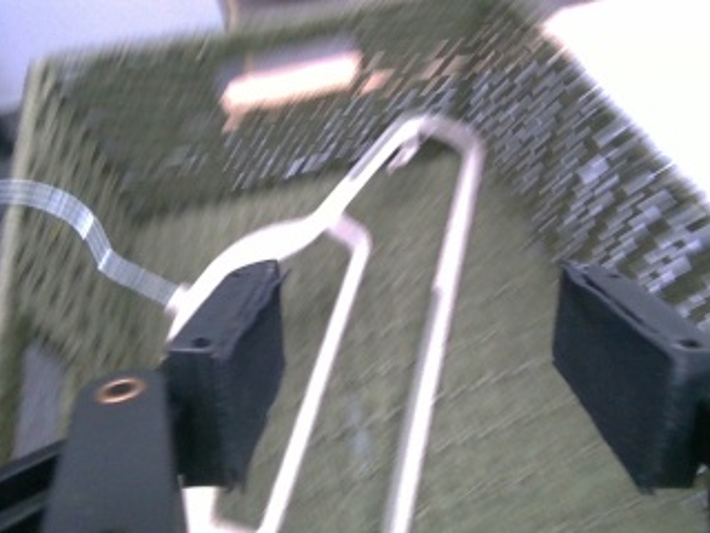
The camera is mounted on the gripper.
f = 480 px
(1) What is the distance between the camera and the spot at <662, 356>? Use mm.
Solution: Approx. 69 millimeters.
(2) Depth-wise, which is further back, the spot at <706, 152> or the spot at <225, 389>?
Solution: The spot at <706, 152>.
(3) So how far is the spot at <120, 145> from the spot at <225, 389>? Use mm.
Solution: Approx. 267 millimeters.
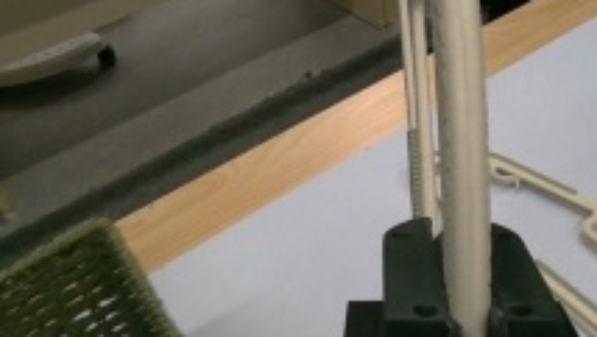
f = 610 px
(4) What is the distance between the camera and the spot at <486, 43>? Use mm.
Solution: Approx. 665 millimeters.
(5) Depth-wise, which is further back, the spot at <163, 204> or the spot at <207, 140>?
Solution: The spot at <207, 140>.
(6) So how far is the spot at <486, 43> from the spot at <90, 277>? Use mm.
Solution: Approx. 491 millimeters.
